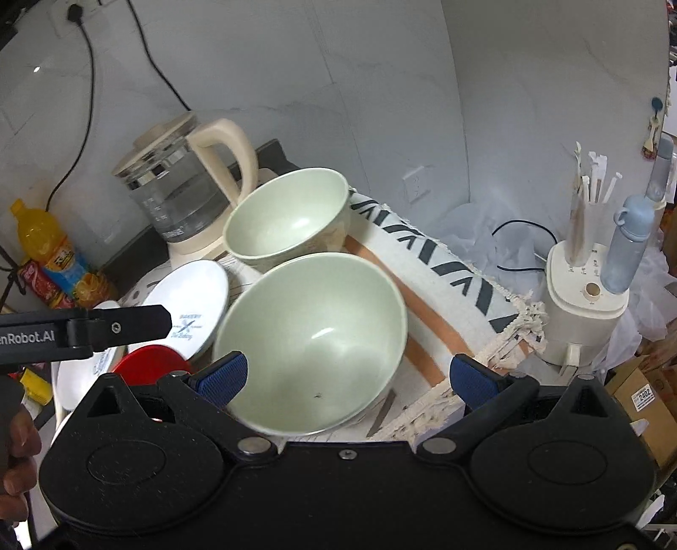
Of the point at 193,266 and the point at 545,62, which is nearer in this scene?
the point at 193,266

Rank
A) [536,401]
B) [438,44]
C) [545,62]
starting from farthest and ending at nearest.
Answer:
[438,44], [545,62], [536,401]

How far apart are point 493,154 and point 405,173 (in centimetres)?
28.9

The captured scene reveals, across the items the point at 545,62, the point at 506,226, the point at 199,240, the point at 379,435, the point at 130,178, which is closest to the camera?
the point at 379,435

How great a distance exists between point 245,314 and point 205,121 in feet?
1.416

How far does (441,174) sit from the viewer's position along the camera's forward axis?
2.997 ft

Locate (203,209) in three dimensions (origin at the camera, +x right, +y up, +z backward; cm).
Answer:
(-20.2, 9.8, -39.8)

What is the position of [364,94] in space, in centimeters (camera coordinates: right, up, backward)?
(3.7, 42.5, -63.3)

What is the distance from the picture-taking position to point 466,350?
257 millimetres

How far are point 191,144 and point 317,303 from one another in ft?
0.899

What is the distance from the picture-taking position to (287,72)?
516mm

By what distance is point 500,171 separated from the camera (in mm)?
845

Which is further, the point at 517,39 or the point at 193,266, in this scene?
the point at 517,39

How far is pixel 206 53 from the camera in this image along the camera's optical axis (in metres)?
0.410

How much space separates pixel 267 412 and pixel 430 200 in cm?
86.6

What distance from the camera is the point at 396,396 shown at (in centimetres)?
24.9

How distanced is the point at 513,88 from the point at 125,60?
2.766 feet

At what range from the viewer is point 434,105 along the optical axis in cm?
75.0

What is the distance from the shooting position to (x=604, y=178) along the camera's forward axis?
390 mm

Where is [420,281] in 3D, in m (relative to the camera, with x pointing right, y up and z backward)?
(0.072, -0.002, -0.309)

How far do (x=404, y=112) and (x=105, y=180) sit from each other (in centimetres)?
70.0

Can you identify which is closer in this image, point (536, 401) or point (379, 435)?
point (536, 401)

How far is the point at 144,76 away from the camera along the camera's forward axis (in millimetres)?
371
